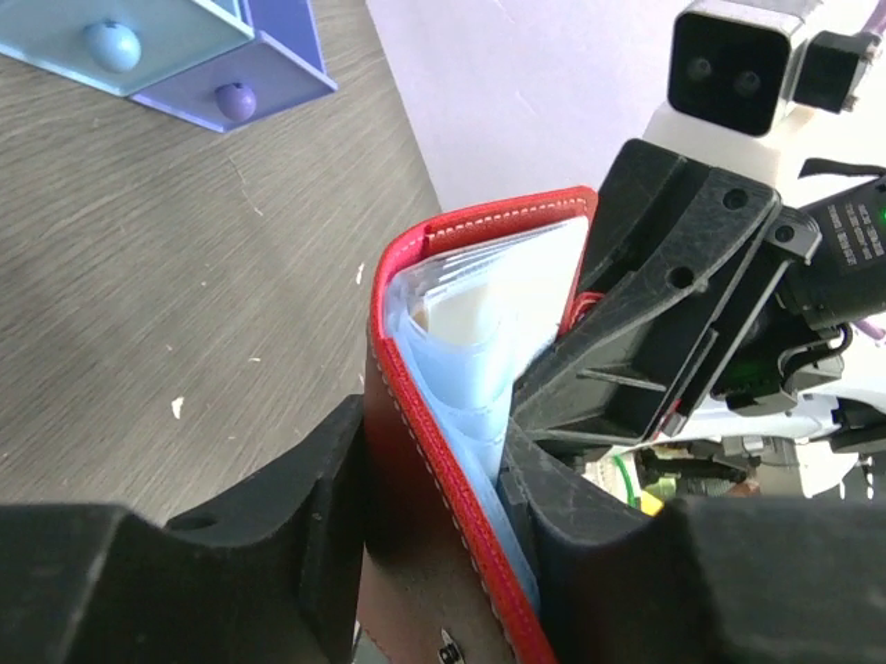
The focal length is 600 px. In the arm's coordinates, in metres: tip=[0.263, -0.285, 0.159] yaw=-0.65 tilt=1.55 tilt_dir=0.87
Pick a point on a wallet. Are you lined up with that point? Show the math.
Wallet: at (442, 598)
Going straight down, the gripper lands at: (25, 499)
Offset right in the picture: about -0.020 m, ignoring height (the point only appears right of the landing spot because of the viewpoint)
Offset up in the picture: about -0.051 m
Picture right, in the arm's axes = (cos(yaw), sin(yaw)) = (cos(-0.65), sin(-0.65)) = (0.796, -0.605)
Picture up, in the arm's axes = (-sin(yaw), cos(yaw)) = (0.605, 0.796)
Move = offset right * picture right + offset up * picture up = -0.020 * (0.796, -0.605) + (-0.051) * (0.605, 0.796) = (-0.047, -0.028) m
New position = tip + move = (0.263, -0.285) + (-0.047, -0.028) = (0.216, -0.313) m
Distance to move = sqrt((-0.047)^2 + (-0.028)^2) = 0.055 m
Lined up (within 0.02 m)? 0.055 >= 0.02, so no
